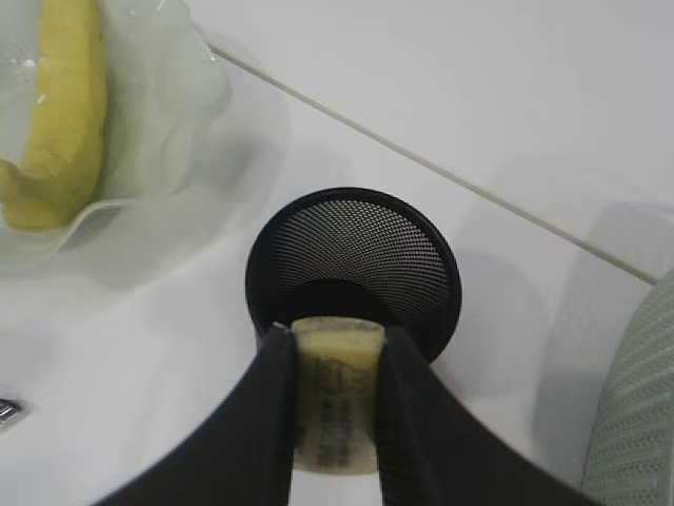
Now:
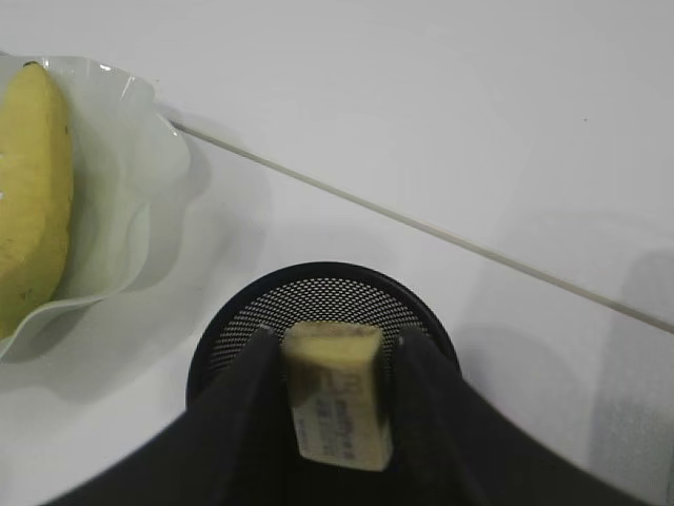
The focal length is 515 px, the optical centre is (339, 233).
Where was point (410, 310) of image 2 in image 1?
[421, 232]
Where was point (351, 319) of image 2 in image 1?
[371, 239]
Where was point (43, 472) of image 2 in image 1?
[91, 342]
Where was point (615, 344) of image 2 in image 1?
[577, 276]
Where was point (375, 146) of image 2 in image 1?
[388, 81]
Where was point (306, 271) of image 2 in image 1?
[340, 193]
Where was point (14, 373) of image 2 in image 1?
[59, 259]
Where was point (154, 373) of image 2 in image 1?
[185, 269]
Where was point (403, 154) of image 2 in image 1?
[413, 92]
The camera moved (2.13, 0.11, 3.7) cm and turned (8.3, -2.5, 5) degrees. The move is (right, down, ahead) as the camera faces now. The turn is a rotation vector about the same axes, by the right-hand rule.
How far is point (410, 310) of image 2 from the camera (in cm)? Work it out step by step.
Match in image 1: (421, 232)
Lens distortion: small
Without the rotation = (421, 232) rotated by (-8.3, 2.5, -5) degrees = (448, 299)
Disparity in x = 448 - 410 = 38 px
Pixels from centre = 448 - 339 = 109 px
Depth = (focal length × move right - pixels from centre × move ahead) / disparity = (515 × 2.13 - 109 × 3.7) / 38 = (1096.95 - 403.3) / 38 = 693.65 / 38 = 18.3 cm
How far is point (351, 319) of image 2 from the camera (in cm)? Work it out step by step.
Match in image 1: (371, 239)
Lens distortion: small
Without the rotation = (371, 239) rotated by (-8.3, 2.5, -5) degrees = (398, 310)
Disparity in x = 398 - 351 = 47 px
Pixels from centre = 398 - 339 = 59 px
Depth = (focal length × move right - pixels from centre × move ahead) / disparity = (515 × 2.13 - 59 × 3.7) / 47 = (1096.95 - 218.3) / 47 = 878.65 / 47 = 18.7 cm
